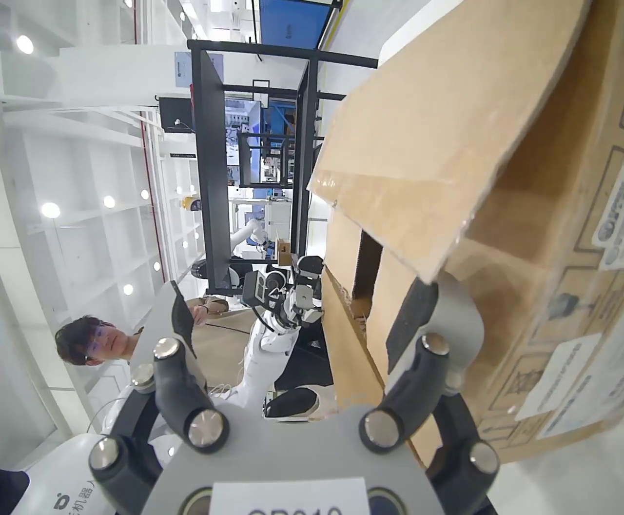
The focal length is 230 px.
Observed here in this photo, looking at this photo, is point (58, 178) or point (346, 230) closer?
point (346, 230)

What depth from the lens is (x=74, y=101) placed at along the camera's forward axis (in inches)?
115.96

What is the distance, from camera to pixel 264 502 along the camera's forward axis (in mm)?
44

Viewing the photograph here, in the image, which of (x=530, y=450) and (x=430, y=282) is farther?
(x=530, y=450)

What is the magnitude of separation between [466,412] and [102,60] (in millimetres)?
4659

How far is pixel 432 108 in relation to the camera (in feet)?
0.363

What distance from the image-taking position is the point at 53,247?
331.7cm

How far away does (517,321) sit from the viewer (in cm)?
9.1

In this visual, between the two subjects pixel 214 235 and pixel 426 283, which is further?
pixel 214 235

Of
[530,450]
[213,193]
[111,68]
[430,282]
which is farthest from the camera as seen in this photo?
[111,68]

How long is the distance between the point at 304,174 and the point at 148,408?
764 millimetres

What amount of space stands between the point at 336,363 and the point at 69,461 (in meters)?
0.429

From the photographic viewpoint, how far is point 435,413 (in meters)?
0.078

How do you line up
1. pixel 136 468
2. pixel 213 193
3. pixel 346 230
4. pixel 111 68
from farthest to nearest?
pixel 111 68
pixel 213 193
pixel 346 230
pixel 136 468

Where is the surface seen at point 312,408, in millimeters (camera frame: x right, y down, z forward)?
(13, 726, 1093)

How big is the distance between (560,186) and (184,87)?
4.173 m

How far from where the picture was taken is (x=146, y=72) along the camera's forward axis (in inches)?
115.74

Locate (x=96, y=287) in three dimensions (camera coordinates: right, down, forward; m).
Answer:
(-3.762, 0.604, 3.999)

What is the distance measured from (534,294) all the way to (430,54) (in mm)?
134

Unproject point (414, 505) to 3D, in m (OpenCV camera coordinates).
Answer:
(0.021, 0.051, 0.044)

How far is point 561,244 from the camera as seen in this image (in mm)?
76

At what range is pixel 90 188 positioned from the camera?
3937mm

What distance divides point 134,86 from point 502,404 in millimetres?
4471
